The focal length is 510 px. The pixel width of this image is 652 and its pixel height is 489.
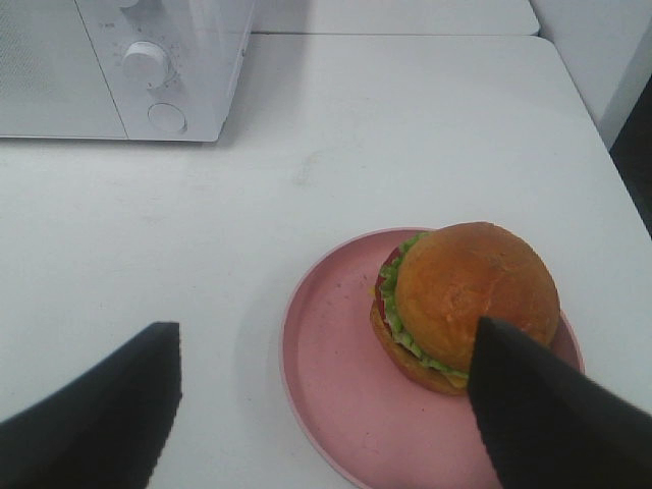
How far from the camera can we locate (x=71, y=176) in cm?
51.3

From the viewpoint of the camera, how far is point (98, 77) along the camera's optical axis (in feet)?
1.534

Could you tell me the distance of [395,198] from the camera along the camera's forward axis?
491 millimetres

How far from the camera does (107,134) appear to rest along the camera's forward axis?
518 millimetres

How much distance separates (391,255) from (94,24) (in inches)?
12.26

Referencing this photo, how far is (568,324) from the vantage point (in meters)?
0.378

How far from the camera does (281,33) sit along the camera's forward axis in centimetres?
69.1

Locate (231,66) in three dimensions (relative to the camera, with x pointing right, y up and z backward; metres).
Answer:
(-0.103, 0.174, -0.560)

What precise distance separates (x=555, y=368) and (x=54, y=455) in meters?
0.081

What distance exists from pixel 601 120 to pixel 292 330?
0.415 metres

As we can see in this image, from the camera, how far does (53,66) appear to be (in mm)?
461

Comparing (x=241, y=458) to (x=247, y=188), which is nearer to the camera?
(x=241, y=458)

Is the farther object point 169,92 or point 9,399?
point 169,92

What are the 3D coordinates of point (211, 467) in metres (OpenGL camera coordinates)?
(-0.075, -0.159, -0.336)

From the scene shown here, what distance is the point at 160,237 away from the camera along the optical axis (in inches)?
18.15

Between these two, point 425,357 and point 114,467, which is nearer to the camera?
point 114,467

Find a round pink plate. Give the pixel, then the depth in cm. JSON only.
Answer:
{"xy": [336, 377], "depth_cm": 37.0}

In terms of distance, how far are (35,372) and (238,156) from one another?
26.6cm
